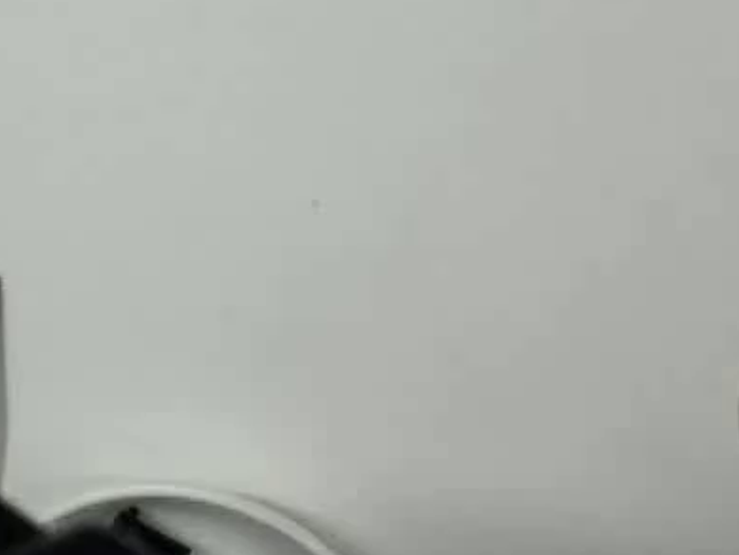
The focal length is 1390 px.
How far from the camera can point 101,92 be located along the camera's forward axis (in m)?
0.345

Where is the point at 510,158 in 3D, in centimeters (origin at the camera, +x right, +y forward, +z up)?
(3.3, 34.4, 2.9)

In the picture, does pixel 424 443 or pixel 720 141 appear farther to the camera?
pixel 424 443

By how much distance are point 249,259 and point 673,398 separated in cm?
10.8

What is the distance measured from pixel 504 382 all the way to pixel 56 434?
0.121 meters

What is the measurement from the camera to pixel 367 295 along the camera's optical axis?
1.177ft

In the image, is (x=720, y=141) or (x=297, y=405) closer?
(x=720, y=141)

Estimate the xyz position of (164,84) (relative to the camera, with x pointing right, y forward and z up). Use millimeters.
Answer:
(-51, 343, 48)

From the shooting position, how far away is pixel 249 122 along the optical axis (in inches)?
13.59

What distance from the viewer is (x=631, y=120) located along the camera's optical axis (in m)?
0.340

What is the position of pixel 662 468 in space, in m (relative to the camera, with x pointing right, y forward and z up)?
(0.070, 0.369, -0.046)

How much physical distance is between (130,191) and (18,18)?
0.053 m

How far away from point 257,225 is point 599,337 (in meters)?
0.087

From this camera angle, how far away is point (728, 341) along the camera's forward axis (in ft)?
1.169

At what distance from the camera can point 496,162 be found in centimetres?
34.5

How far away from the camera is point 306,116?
344mm

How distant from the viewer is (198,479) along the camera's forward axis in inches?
14.99

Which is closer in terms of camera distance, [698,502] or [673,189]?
[673,189]

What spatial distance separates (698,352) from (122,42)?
0.158 meters

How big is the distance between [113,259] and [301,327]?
5.2 centimetres

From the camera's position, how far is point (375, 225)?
35.2cm
